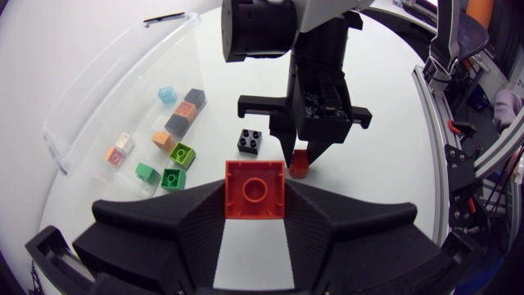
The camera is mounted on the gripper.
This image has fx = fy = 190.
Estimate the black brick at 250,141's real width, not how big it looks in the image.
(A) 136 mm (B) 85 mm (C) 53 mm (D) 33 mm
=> (D) 33 mm
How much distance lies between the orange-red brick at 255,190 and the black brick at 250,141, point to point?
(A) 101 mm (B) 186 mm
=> (B) 186 mm
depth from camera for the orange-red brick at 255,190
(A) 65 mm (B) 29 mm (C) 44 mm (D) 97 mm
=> (D) 97 mm
